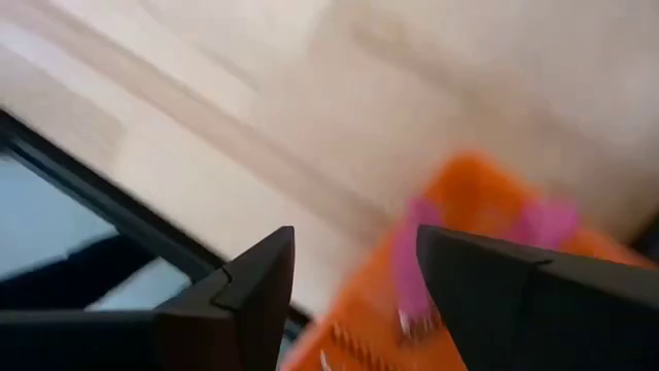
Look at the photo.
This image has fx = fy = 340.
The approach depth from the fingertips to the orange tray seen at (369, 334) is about 0.074 metres.
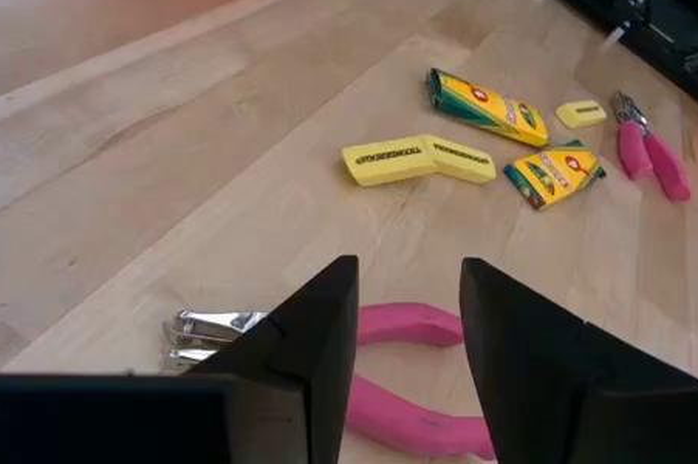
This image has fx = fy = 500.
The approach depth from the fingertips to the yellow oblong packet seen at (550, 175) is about 0.244 metres.
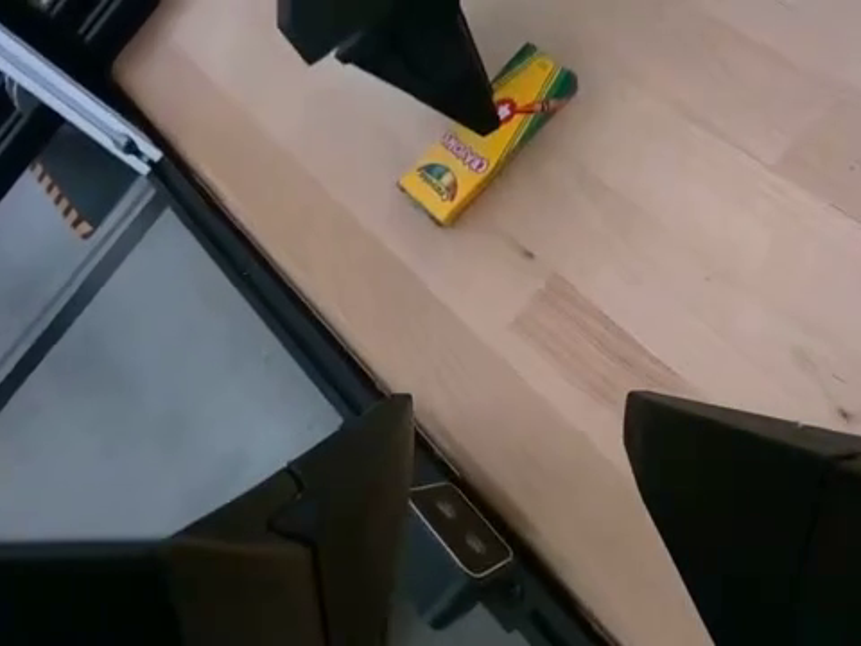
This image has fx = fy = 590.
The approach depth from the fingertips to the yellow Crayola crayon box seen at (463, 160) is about 0.208 metres.
